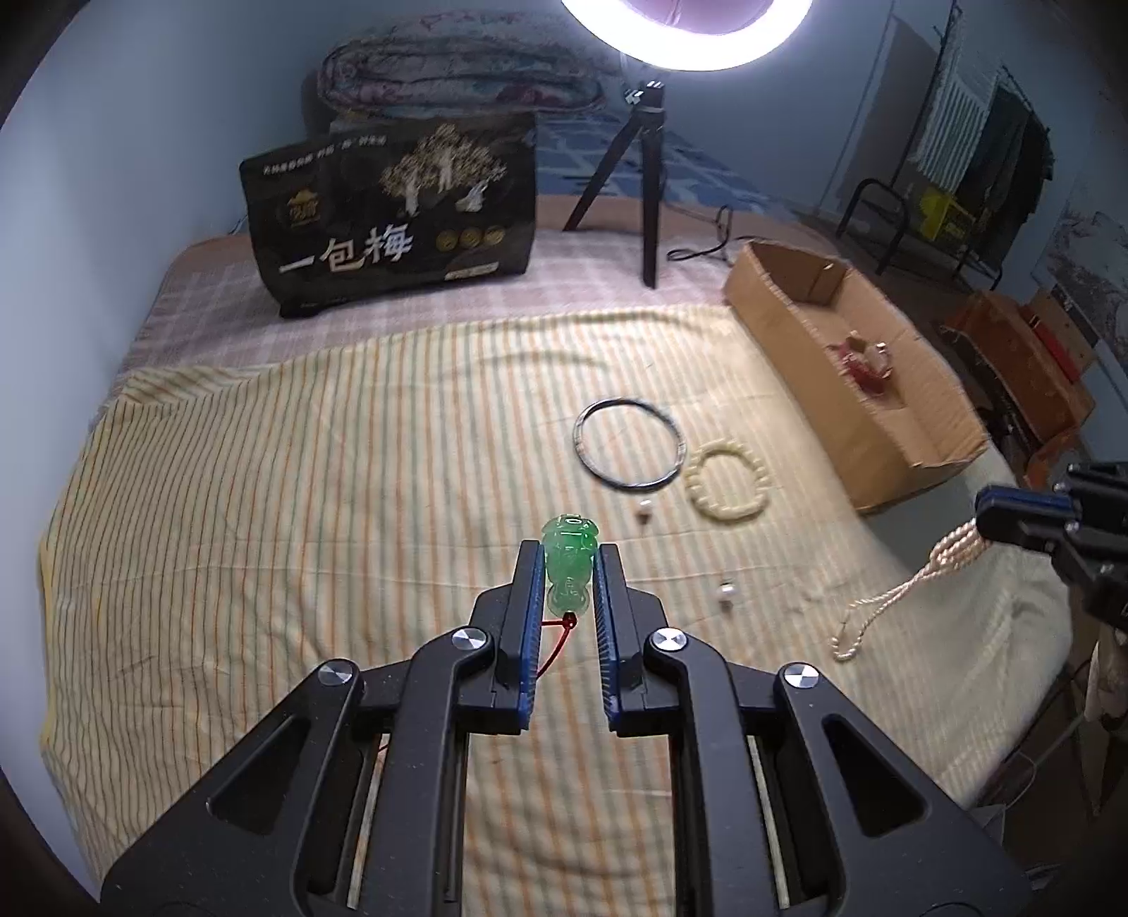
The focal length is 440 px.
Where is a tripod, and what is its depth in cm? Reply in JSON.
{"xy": [652, 165], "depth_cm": 33.7}
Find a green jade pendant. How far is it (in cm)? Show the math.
Pixel: (569, 564)
Endpoints: (565, 613), (571, 513)
Size in the image = sqrt((571 - 565)^2 + (613 - 513)^2) = 100 px
True size ≈ 2.9 cm
Distance from the camera = focal length * true size / size in the image = 440 * 2.9 / 100 = 12.8 cm
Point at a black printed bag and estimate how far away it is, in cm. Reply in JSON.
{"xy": [395, 219], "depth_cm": 29.2}
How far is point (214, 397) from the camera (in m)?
0.242
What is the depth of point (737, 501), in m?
0.254
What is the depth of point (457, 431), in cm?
26.0
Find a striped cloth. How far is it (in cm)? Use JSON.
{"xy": [317, 508], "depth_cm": 21.4}
